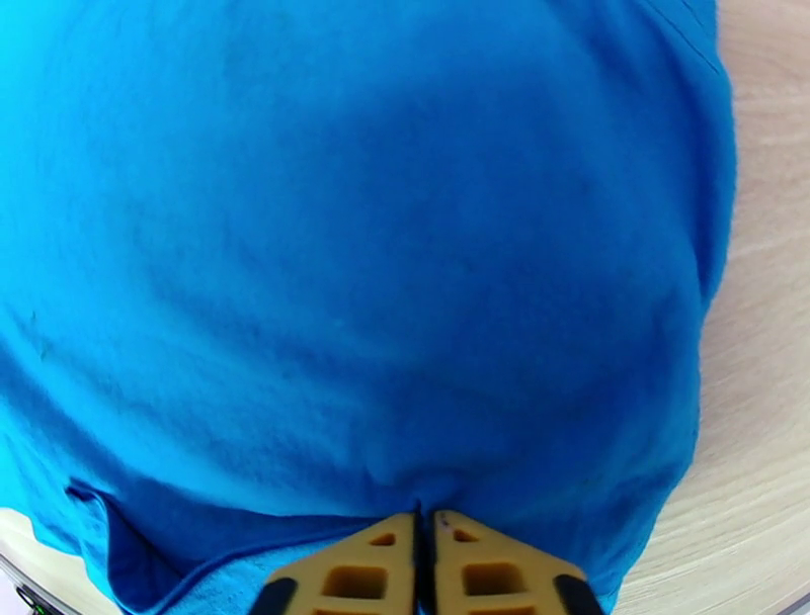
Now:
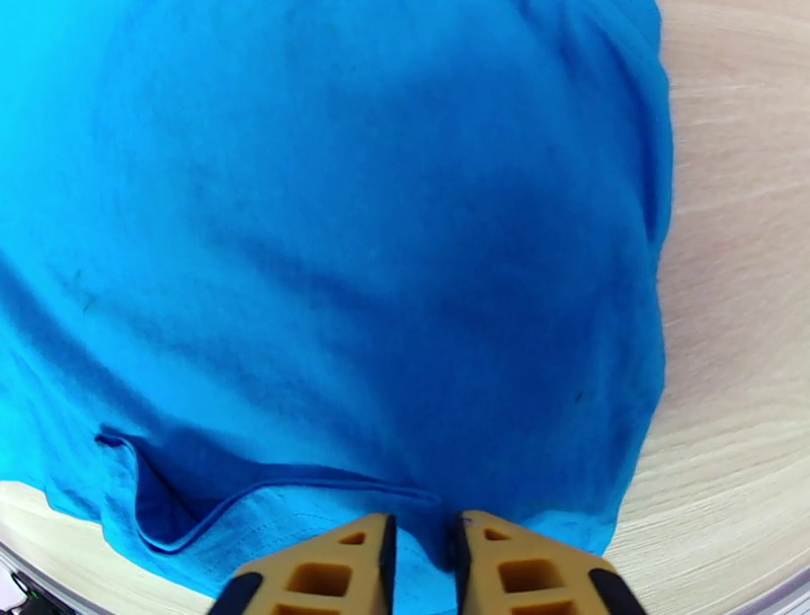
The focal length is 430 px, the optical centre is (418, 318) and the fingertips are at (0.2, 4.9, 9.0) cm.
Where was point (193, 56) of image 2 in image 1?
[132, 65]
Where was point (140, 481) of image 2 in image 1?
[111, 540]
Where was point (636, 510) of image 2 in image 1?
[662, 564]
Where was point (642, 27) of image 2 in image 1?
[699, 15]
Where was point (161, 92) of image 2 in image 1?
[99, 111]
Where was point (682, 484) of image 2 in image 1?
[713, 535]
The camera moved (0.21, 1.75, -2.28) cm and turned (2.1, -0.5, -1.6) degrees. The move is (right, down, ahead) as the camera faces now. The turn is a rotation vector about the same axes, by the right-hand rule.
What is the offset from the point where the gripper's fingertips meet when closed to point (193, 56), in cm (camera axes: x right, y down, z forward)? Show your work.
Match in image 1: (132, 65)
Lens distortion: too large to triangulate
Depth by eye: about 8.8 cm
Right of the camera: about -6.3 cm
Down from the camera: about -7.4 cm
From the fingertips = (right, down, depth) - fingertips = (-6.3, -7.4, 8.8) - (0.2, 4.9, 9.0) = (-6.5, -12.3, -0.2) cm
Between the fingers? no
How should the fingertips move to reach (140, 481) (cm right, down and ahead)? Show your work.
Match in image 1: (111, 540)
Lens distortion: too large to triangulate
Depth by eye: about 11.8 cm
Right of the camera: about -10.0 cm
Down from the camera: about 5.9 cm
From the fingertips = (right, down, depth) - fingertips = (-10.0, 5.9, 11.8) - (0.2, 4.9, 9.0) = (-10.2, 1.0, 2.8) cm
Between the fingers? no
